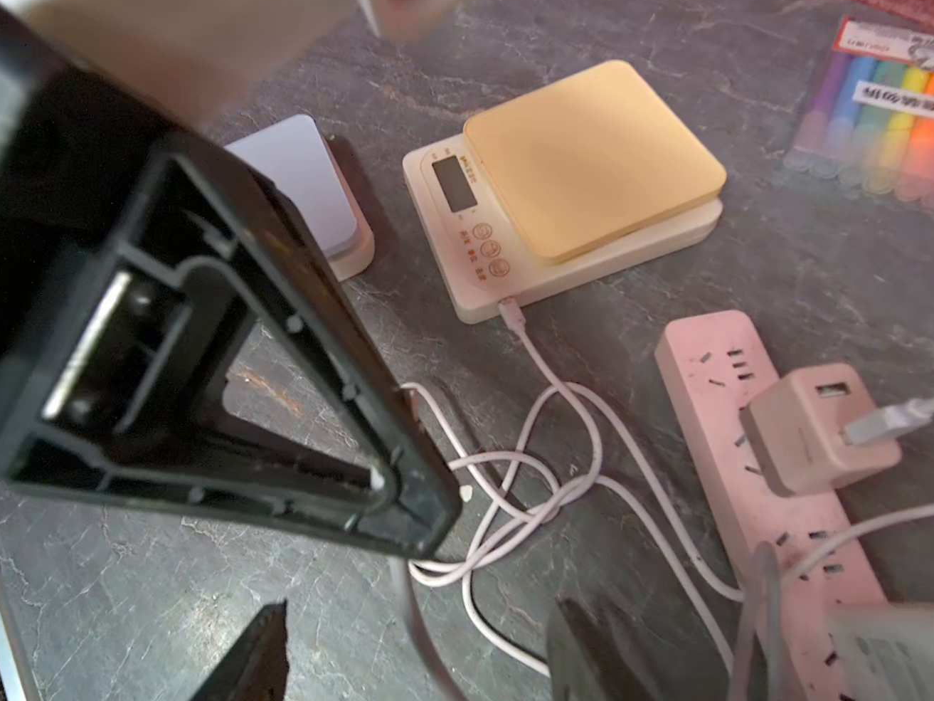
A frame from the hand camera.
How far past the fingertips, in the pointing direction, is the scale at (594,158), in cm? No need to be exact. About 26cm along the axis.
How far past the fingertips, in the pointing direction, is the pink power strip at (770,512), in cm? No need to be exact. About 10cm along the axis.
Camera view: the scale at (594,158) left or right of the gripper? Pretty sure it's right.
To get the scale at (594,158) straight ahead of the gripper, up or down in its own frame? It's up.
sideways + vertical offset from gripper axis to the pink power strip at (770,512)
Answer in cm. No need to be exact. It's 16cm to the right and 6cm down.
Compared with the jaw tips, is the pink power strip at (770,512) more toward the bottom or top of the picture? The pink power strip at (770,512) is closer to the top edge than the jaw tips.
